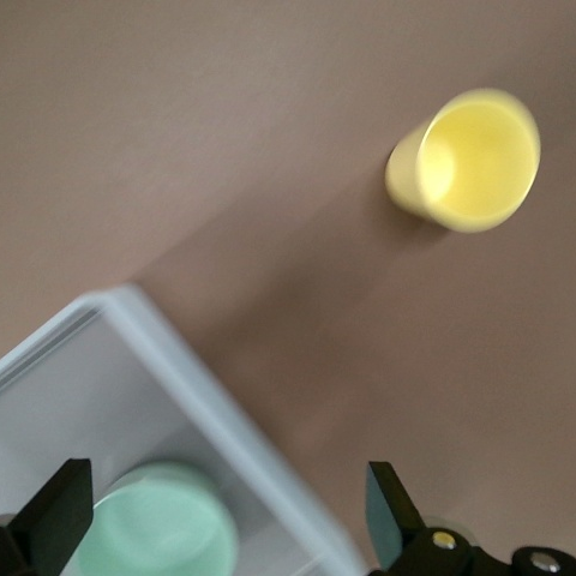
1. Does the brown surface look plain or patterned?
Plain
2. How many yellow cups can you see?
One
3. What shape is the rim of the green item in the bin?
Round
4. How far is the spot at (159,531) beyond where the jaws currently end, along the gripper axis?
20.6 centimeters
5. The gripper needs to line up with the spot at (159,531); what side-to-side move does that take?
7.4 centimeters left
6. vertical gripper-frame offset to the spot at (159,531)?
15.3 centimeters down
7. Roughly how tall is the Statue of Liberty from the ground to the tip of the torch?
It is about 93 metres tall, including its pedestal.
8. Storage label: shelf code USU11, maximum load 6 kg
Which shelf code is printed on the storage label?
The shelf code is USU11.
